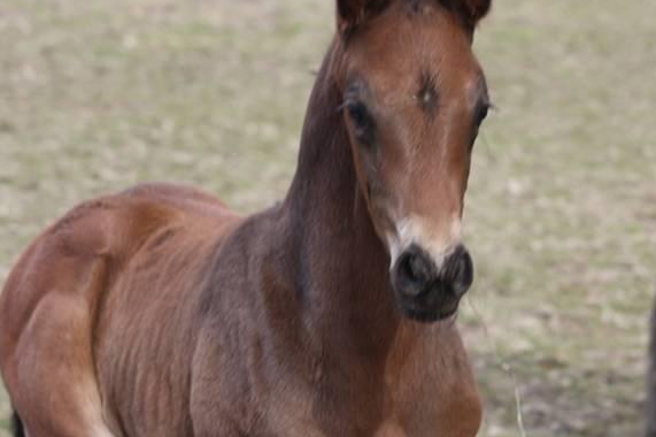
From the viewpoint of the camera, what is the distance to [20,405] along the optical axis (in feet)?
14.8

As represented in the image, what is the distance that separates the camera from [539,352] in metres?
7.36

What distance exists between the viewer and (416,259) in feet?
10.3

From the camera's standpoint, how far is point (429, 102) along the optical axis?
3.31 m

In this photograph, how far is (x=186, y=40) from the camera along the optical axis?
14.8 m

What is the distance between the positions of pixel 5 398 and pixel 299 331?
9.62ft

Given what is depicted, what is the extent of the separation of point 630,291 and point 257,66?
20.3 ft

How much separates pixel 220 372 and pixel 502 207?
20.1 feet

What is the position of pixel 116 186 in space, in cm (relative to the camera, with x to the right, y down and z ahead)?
(-120, -18, 963)

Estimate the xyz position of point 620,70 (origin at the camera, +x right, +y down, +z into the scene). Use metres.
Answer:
(2.47, -1.25, 14.24)

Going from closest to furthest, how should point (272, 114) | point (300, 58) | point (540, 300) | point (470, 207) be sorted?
point (540, 300), point (470, 207), point (272, 114), point (300, 58)

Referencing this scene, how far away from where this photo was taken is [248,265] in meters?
3.97

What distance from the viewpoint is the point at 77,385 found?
443 cm

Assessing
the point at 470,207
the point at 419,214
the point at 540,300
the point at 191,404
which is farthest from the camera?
the point at 470,207

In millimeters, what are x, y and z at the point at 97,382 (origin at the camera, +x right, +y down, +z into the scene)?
(-611, 433, 4499)

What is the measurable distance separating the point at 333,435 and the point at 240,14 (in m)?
12.8

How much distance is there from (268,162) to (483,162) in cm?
139

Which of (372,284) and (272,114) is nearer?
(372,284)

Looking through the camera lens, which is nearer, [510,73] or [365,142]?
[365,142]

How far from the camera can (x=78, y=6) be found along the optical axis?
16.2 meters

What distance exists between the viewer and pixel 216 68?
13823 millimetres

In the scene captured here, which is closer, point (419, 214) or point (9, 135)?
point (419, 214)

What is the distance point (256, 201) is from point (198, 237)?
194 inches
